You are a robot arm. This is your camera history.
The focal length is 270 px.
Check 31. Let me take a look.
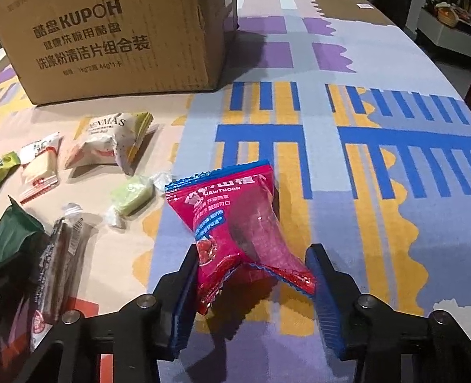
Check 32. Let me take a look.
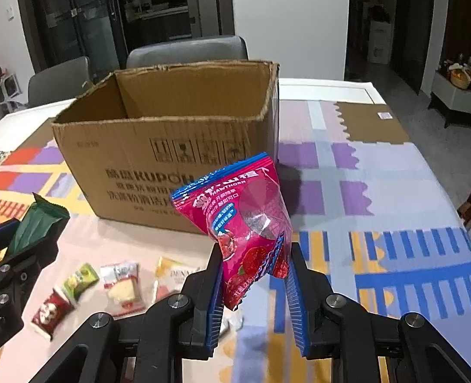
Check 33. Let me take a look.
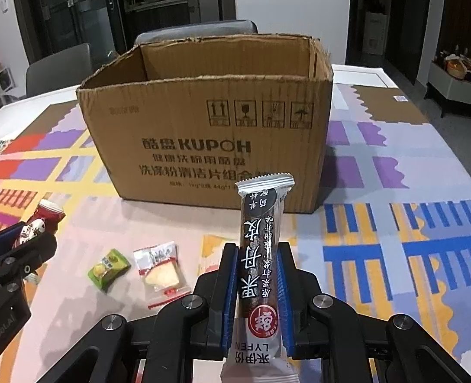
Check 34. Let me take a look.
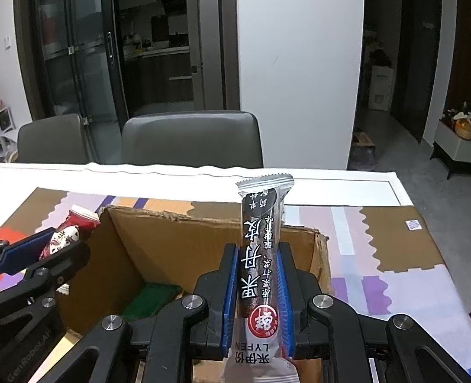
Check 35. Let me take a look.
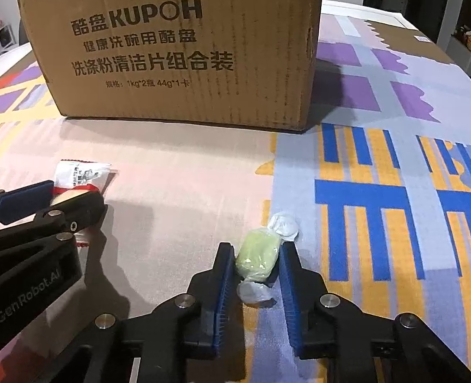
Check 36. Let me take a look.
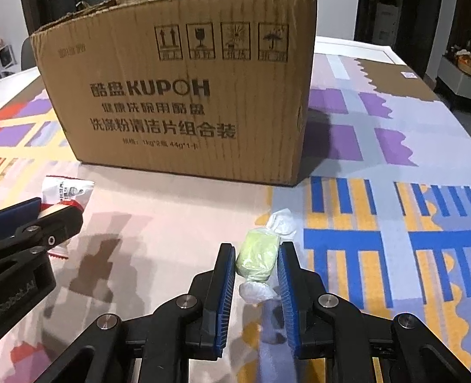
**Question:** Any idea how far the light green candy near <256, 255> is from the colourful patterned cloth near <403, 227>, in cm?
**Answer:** 14.1 cm

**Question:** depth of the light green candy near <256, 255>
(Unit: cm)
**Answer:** 11.7 cm

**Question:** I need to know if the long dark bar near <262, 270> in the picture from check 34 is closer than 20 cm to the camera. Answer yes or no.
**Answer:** Yes

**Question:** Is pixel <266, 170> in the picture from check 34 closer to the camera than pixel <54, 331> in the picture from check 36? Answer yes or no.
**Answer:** No

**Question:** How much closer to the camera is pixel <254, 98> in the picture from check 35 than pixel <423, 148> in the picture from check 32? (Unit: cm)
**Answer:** 138.1 cm

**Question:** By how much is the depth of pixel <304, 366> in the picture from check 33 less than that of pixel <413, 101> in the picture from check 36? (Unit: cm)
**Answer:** 14.5 cm

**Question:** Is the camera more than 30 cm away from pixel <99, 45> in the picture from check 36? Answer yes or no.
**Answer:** No

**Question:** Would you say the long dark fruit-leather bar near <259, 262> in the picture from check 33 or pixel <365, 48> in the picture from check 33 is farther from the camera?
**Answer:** Pixel <365, 48> in the picture from check 33

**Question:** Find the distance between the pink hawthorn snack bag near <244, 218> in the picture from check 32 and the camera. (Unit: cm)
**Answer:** 10.7 cm

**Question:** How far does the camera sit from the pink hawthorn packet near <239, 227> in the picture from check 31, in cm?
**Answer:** 10.9 cm

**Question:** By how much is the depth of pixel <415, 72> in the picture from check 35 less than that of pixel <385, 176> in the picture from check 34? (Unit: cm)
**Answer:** 31.9 cm

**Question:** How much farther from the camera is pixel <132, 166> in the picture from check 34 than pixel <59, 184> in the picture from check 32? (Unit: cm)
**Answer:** 25.4 cm

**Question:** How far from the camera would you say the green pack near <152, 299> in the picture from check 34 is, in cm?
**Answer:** 32.4 cm

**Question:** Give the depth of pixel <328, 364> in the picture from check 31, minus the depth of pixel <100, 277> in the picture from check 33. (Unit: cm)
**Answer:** -12.8 cm

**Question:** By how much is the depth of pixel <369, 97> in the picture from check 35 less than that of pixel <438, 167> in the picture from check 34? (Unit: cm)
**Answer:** 166.0 cm

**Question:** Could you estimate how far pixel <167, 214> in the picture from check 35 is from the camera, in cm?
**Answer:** 14.9 cm

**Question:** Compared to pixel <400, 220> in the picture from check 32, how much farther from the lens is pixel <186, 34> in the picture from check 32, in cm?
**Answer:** 275.8 cm

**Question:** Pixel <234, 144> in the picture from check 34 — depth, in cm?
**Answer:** 63.8 cm

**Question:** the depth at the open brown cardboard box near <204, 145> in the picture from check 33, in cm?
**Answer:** 22.9 cm

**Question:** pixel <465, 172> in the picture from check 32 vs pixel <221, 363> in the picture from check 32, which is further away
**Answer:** Pixel <465, 172> in the picture from check 32

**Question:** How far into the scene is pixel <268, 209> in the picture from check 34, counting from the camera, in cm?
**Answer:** 12.5 cm

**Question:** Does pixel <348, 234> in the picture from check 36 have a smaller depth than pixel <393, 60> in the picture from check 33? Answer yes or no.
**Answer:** Yes

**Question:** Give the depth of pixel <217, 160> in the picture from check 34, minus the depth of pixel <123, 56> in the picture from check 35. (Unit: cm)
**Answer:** 49.7 cm

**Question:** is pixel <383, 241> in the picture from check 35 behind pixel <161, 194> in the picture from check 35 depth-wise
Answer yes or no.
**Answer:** No

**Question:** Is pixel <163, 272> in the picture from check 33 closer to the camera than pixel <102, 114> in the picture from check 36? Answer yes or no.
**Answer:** No

